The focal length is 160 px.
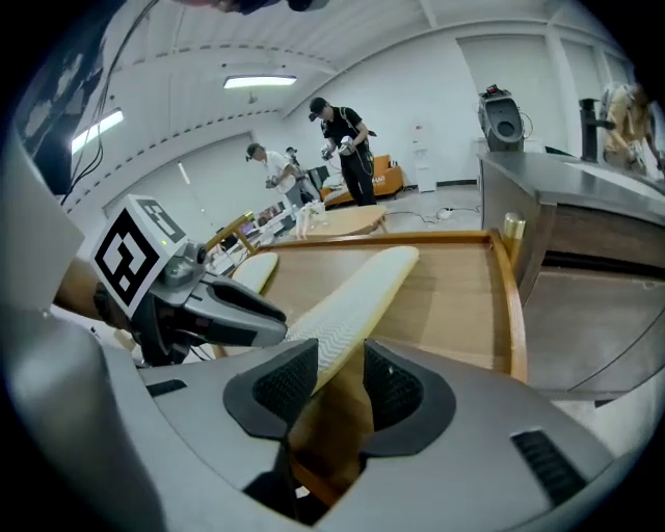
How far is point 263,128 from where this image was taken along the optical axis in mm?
2856

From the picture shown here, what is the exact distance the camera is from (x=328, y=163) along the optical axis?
3510 mm

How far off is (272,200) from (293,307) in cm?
412.3

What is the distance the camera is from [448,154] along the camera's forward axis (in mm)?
1993

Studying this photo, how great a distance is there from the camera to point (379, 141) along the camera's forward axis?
2.53 metres

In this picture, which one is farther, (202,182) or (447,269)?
(202,182)

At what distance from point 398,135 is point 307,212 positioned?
2555mm

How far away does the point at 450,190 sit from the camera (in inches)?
83.40

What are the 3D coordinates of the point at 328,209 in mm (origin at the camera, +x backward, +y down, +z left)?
(-3724, -1402, 276)

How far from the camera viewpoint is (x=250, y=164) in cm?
306.4

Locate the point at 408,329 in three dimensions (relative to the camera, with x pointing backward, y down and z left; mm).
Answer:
(-138, 61, -66)

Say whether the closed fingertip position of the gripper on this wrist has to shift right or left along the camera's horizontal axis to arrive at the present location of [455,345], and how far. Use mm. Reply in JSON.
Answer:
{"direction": "right", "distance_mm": 102}

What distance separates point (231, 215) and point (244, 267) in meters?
3.60

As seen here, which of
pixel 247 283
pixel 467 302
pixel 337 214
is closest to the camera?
pixel 467 302

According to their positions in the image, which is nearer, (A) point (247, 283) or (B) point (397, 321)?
(B) point (397, 321)

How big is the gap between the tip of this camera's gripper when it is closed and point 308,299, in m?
0.14

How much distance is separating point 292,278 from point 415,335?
0.801ft

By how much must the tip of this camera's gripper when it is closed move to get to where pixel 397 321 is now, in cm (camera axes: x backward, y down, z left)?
(-4.4, 0.3, -6.5)

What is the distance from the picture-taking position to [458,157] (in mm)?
1923

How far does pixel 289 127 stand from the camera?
3249 millimetres

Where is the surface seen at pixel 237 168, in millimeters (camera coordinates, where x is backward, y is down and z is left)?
(-2872, -2227, 2340)

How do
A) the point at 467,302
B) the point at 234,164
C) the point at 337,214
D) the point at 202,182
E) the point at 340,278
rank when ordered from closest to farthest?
the point at 467,302
the point at 340,278
the point at 337,214
the point at 202,182
the point at 234,164

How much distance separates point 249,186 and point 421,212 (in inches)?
142.59

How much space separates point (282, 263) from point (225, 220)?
362.2 centimetres

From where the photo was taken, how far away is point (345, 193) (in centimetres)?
309.2

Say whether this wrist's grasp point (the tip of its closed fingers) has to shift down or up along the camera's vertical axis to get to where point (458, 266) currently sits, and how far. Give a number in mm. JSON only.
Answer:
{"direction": "up", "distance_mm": 53}

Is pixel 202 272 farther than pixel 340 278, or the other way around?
pixel 340 278
